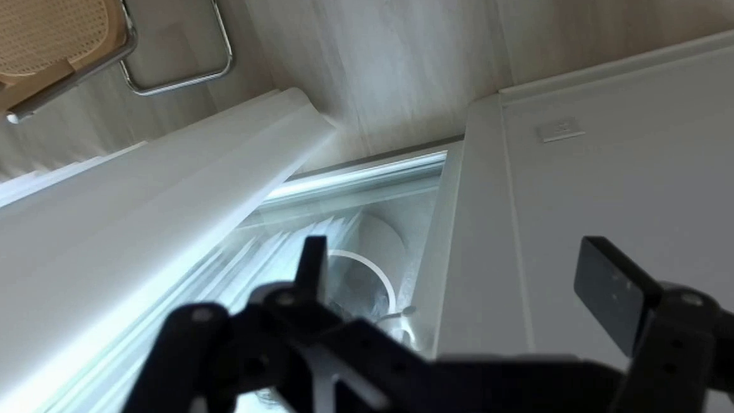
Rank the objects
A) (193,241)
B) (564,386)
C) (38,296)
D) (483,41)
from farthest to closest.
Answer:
(483,41) > (193,241) > (38,296) > (564,386)

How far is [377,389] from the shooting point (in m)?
0.081

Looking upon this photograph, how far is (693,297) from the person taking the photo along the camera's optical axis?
0.116m

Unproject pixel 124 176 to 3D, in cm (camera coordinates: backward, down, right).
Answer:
(-75.8, -4.9, -39.7)

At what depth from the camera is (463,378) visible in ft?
0.282

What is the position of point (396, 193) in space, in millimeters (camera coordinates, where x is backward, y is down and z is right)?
(-1462, -40, 92)

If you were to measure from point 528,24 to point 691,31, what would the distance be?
394mm

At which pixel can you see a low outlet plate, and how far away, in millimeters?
(560, 128), 879 millimeters

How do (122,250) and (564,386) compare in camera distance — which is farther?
(122,250)

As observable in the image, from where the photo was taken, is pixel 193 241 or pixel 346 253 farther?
pixel 346 253

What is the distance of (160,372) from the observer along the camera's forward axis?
0.089m

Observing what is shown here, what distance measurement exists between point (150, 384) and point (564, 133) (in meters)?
0.877

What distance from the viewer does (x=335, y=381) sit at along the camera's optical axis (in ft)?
0.306

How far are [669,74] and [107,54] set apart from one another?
1.184m

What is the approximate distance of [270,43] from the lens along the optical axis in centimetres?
141.2

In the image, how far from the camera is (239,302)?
4.206 ft

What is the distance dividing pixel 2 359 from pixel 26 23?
2.984 feet

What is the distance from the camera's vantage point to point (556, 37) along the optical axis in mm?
1240
